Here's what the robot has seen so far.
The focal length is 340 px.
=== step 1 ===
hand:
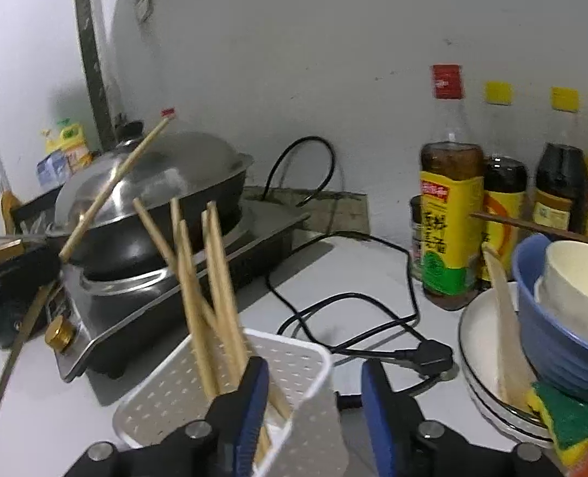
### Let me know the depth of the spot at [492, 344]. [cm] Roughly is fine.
In camera coordinates, the spot at [492, 344] has a depth of 25 cm.

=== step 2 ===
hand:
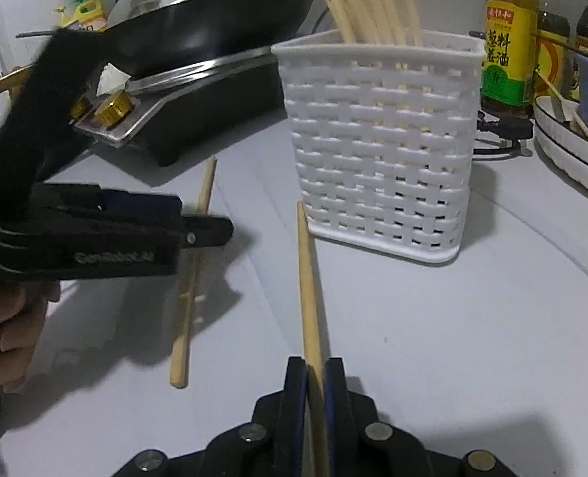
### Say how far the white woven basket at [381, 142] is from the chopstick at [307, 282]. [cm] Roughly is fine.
The Euclidean distance from the white woven basket at [381, 142] to the chopstick at [307, 282] measures 8 cm.

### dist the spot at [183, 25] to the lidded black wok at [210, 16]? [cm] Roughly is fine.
Measured in 3D, the distance from the spot at [183, 25] to the lidded black wok at [210, 16] is 3 cm.

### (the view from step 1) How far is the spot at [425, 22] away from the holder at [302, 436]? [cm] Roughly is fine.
Straight-line distance, the spot at [425, 22] to the holder at [302, 436]: 45 cm.

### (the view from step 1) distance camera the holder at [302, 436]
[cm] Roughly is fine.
In camera coordinates, the holder at [302, 436] has a depth of 14 cm.

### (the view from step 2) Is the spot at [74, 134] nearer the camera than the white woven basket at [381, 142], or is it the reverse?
Of the spot at [74, 134] and the white woven basket at [381, 142], nearest the camera position is the white woven basket at [381, 142].

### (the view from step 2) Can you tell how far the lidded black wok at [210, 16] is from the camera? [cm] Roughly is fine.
From the lens, the lidded black wok at [210, 16] is about 30 cm away.

